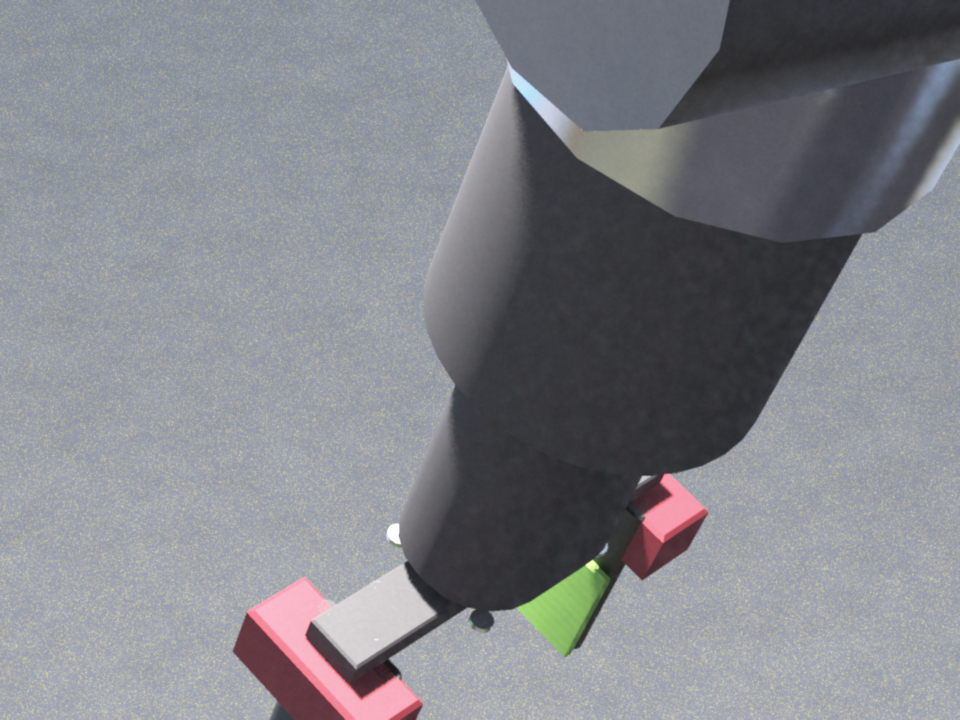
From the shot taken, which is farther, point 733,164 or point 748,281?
point 748,281

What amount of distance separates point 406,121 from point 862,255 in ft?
2.226

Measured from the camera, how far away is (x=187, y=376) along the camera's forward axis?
277.0 cm

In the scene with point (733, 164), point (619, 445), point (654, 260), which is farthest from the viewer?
point (619, 445)

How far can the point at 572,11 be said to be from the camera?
343 mm

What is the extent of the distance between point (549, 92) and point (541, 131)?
0.034 metres

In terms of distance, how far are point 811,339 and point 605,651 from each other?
62.8 centimetres

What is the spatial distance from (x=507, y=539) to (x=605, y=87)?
0.456ft

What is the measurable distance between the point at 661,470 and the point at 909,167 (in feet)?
0.265

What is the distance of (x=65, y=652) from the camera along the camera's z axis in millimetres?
2353

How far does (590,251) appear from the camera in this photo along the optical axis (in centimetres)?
39.3

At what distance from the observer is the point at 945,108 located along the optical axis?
365 millimetres

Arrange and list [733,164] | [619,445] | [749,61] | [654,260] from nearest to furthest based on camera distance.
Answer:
[749,61]
[733,164]
[654,260]
[619,445]

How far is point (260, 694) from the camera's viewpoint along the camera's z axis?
229.9 cm

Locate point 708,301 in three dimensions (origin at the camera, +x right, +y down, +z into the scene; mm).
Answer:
(37, -9, 395)

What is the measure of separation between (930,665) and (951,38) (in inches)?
80.90

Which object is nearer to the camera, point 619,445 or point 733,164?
point 733,164

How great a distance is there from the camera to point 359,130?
3.290 meters

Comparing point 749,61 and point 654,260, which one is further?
point 654,260

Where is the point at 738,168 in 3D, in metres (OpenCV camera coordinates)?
(0.039, -0.029, 0.366)

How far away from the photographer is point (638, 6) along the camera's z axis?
32.5 centimetres

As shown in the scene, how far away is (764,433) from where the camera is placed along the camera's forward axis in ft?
8.752

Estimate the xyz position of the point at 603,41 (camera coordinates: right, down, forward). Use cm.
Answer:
(1.7, -4.4, 33.7)
